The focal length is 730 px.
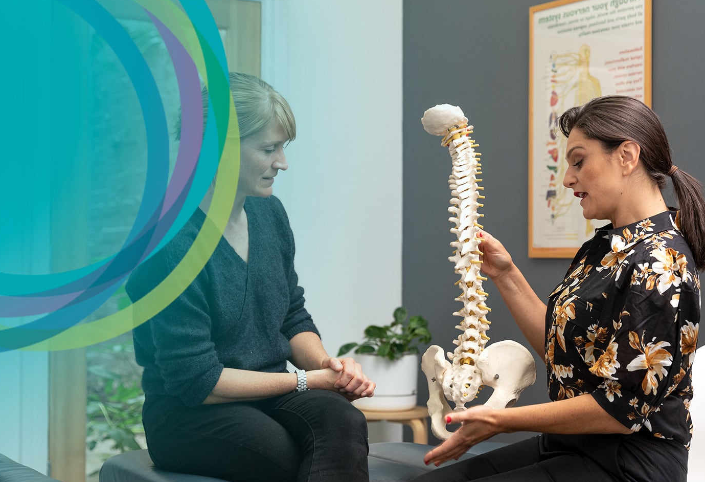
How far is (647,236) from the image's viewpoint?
4.37 feet

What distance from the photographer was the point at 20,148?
5.42 ft

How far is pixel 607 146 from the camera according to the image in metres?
1.38

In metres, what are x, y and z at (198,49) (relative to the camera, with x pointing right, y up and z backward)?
(-0.44, 0.54, -2.09)

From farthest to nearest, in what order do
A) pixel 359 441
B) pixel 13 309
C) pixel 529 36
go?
pixel 529 36
pixel 13 309
pixel 359 441

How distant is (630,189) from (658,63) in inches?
46.2

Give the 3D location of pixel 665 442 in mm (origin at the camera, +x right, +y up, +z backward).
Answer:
(552, -355, -1295)

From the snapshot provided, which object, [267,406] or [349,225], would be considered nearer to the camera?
[267,406]

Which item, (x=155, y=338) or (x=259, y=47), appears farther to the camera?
(x=259, y=47)

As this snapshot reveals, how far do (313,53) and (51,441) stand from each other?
1.80 metres

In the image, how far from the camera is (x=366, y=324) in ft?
10.4

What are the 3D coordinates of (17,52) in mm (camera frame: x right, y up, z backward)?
(-758, 425, -1659)

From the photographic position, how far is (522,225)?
2783 millimetres

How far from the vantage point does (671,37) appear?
2.33 meters

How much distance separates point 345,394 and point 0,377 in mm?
838

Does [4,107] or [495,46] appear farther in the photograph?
[495,46]

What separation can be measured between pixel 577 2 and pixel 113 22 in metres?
1.62

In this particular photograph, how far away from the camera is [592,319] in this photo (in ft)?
4.35

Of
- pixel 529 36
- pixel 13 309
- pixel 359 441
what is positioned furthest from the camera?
pixel 529 36

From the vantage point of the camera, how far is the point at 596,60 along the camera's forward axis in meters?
2.54

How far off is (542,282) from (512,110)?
2.20ft

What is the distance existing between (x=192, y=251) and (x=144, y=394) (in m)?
0.31

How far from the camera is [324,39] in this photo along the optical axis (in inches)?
118
